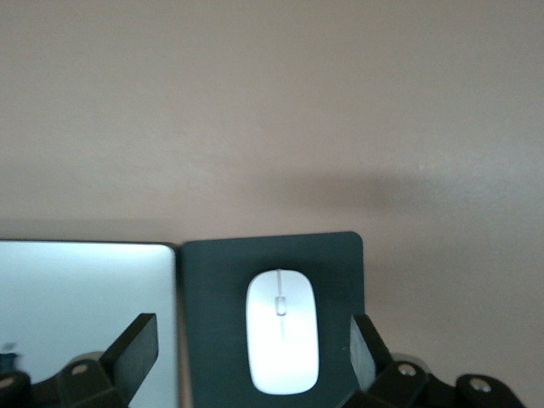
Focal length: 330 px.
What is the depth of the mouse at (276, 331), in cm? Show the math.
Real size ≈ 6.1 cm
Edge pixels: (246, 334), (317, 329)
Size in the image = √((317 - 246)² + (334 - 329)²) = 71 px
Distance from the camera = focal length × real size / size in the image = 330 × 6.1 / 71 = 28.4 cm
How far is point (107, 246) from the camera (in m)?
0.279
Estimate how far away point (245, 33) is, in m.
0.274
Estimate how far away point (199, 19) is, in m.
0.274
